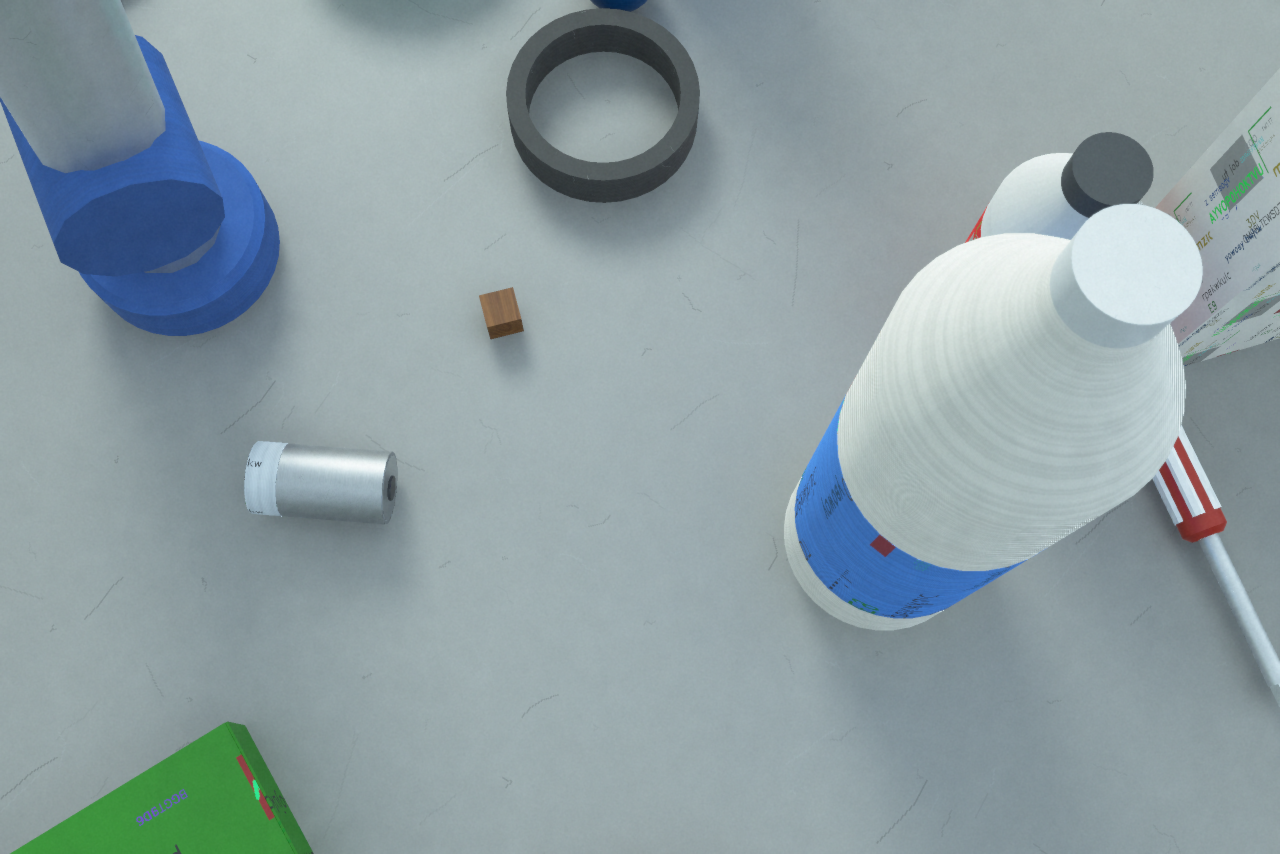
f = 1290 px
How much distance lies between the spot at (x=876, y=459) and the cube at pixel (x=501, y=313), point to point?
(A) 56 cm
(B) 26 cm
B

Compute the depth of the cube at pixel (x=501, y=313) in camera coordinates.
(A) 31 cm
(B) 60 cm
B

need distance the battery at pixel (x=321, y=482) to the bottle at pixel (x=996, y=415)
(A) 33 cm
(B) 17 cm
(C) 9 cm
A

